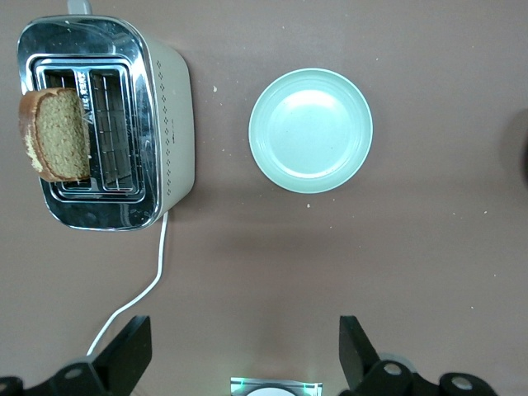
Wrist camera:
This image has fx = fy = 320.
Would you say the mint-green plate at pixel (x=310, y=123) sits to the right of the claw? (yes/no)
yes

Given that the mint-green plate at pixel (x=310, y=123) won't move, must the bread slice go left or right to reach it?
right

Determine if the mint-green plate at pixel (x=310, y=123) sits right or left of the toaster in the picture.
right

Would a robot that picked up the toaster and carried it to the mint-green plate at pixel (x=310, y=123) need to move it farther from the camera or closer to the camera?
farther

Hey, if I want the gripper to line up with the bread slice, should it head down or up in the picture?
up

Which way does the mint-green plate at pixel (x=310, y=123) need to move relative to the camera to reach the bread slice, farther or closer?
closer

